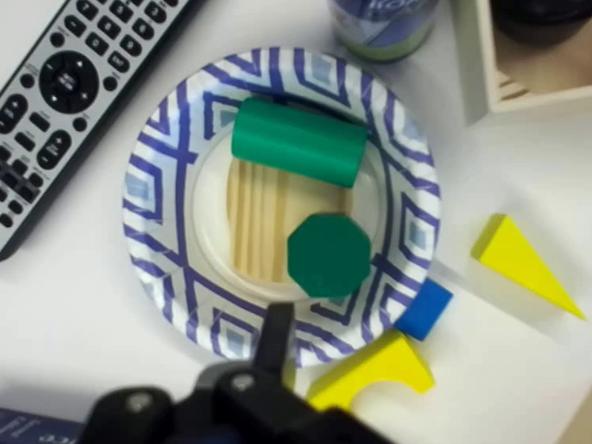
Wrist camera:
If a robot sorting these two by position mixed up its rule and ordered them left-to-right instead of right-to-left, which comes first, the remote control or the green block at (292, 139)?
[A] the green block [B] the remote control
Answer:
[B]
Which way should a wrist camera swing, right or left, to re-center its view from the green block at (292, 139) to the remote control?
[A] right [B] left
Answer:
[B]
